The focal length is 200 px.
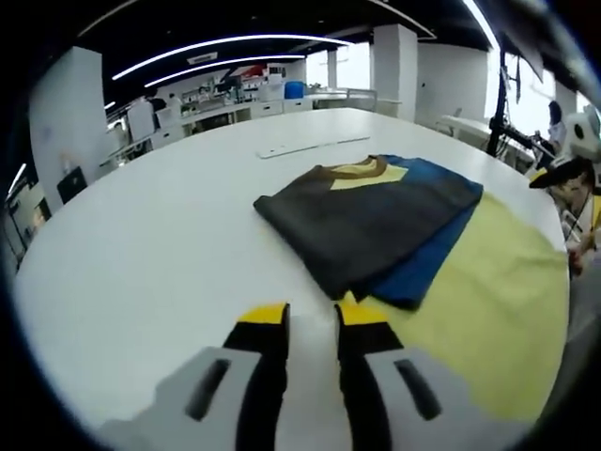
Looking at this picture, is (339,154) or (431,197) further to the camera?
(339,154)

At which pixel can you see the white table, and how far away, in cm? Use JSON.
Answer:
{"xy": [150, 244], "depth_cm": 19.3}

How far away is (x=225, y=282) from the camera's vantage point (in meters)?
0.155

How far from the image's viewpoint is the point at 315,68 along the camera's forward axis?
198.64 inches

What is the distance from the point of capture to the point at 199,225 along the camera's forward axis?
0.220 metres

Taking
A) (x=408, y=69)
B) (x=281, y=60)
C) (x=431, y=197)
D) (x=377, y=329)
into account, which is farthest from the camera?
(x=281, y=60)

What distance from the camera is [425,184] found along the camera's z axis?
0.259 meters

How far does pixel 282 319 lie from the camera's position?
9.3cm

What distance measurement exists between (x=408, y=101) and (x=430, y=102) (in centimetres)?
81.7

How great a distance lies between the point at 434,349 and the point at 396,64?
430.9 cm

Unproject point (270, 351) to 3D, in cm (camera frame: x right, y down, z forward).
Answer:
(-1.5, 5.2, 6.6)

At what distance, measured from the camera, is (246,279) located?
158mm

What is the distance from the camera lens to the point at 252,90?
479.0cm

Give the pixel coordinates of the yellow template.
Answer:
(479, 310)

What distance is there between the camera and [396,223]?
0.640ft

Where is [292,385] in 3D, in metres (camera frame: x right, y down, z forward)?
(-0.010, 0.100, 0.091)

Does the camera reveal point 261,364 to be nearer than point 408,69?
Yes

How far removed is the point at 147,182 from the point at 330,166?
1.434ft

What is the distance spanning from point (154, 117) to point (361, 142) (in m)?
2.325
